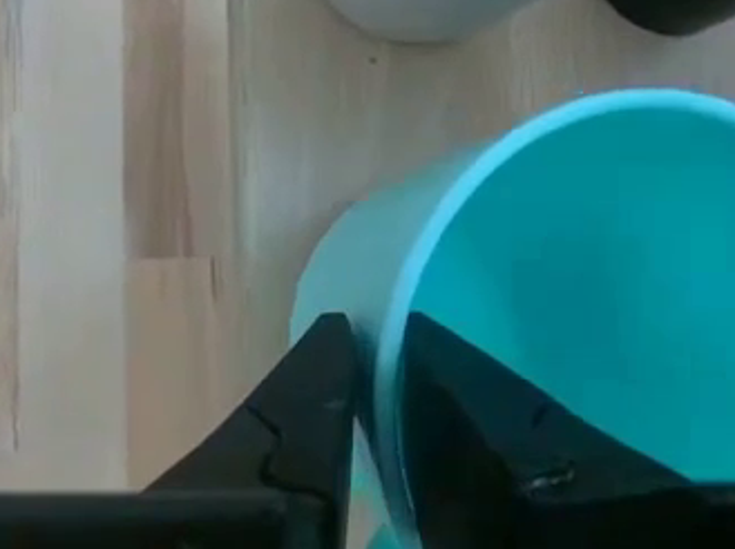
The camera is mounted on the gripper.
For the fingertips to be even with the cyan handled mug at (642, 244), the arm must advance 3.5 cm.
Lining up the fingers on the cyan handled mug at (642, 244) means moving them 5.6 cm right and 0.1 cm up.
